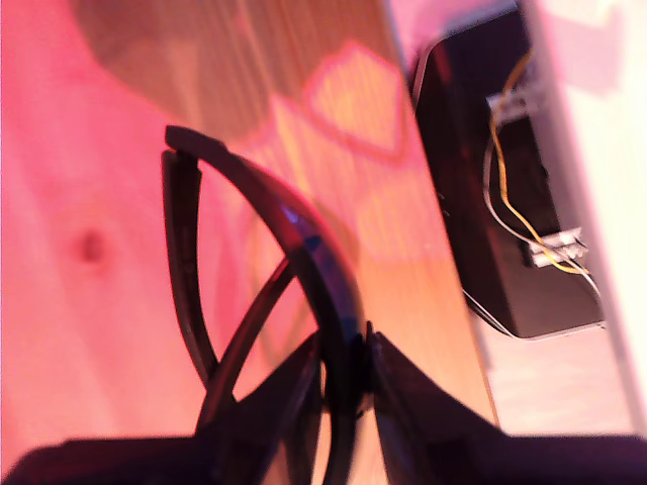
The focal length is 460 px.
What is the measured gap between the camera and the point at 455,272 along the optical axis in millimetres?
178

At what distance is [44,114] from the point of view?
0.650 feet

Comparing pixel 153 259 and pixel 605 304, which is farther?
pixel 153 259

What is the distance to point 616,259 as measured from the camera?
0.518 ft

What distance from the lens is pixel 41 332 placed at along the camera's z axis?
216mm

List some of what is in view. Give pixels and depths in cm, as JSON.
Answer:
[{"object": "sunglasses", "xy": [304, 254], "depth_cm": 10.7}]

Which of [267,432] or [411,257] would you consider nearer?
[267,432]

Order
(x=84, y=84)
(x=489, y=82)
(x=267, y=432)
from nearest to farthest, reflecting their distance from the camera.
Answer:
(x=267, y=432) < (x=84, y=84) < (x=489, y=82)

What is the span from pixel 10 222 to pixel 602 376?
99.2cm

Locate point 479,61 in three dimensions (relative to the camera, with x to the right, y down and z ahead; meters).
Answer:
(0.235, -0.295, 0.725)

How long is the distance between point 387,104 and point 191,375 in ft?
0.467

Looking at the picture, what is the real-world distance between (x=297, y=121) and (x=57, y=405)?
0.582 feet

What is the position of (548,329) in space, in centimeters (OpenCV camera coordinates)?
(36.5, 13.7, 77.0)

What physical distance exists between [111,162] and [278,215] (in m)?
0.123

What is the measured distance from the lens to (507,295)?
2.543 feet

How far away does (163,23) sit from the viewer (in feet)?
0.599

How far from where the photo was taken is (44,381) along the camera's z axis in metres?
0.220

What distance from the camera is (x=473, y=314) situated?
0.919m
